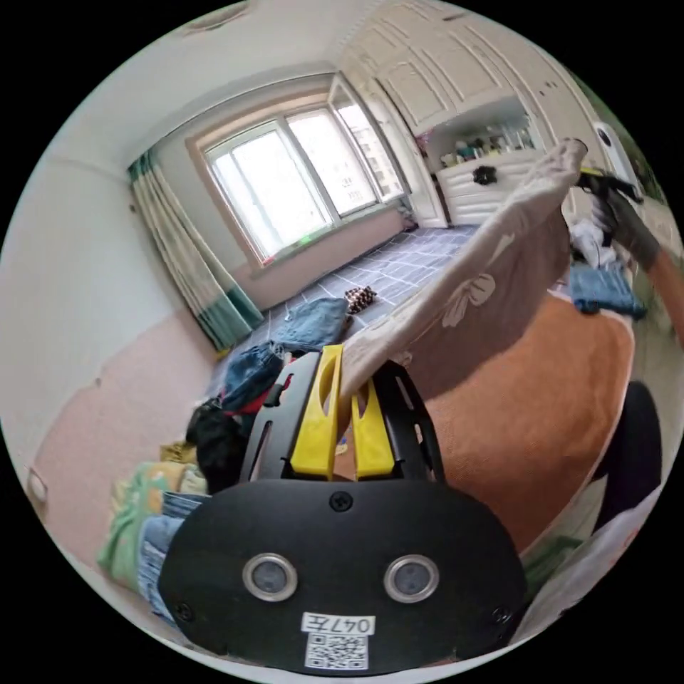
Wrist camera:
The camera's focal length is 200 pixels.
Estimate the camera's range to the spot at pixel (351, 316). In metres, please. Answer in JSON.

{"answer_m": 1.483}

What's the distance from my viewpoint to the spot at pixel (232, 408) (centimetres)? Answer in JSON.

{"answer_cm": 70.1}

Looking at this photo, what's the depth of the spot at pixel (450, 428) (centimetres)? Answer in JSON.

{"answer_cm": 53.9}

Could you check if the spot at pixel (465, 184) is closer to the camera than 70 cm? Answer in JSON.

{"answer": false}

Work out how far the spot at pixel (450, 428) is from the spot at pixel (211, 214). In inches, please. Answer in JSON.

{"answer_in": 137.3}

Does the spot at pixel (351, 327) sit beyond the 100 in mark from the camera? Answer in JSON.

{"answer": false}

